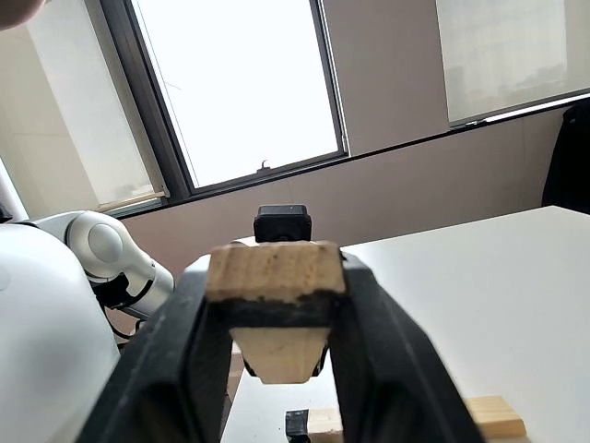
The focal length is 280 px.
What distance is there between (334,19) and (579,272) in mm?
1161

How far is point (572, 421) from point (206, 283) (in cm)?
38.9

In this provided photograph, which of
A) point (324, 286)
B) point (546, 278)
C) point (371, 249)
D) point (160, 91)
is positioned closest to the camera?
point (324, 286)

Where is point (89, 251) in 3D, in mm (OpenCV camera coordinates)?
(-203, 14, 285)

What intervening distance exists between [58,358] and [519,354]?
480 mm

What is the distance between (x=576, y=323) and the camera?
1.207 feet

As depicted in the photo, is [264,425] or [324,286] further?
[264,425]

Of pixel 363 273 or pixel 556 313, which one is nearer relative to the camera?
pixel 363 273

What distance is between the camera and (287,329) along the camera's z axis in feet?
0.24

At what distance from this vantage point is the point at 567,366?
316 mm

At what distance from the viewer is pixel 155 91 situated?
4.307 ft

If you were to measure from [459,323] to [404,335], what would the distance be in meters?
0.45

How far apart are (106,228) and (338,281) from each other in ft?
1.02

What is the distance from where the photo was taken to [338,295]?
0.07m

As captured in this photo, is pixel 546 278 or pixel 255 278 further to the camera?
pixel 546 278

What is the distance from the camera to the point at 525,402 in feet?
0.97

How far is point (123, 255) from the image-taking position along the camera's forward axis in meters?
0.31

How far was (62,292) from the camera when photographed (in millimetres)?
208

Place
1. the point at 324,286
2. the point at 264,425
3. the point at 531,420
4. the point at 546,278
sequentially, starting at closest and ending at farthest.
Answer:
the point at 324,286, the point at 531,420, the point at 264,425, the point at 546,278

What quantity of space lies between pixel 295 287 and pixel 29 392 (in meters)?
0.21

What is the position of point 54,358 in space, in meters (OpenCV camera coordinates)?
(-0.158, 0.081, 0.187)

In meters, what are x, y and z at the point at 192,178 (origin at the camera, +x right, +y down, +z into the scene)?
(-0.505, -0.305, 1.453)

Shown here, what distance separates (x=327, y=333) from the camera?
7.8 cm
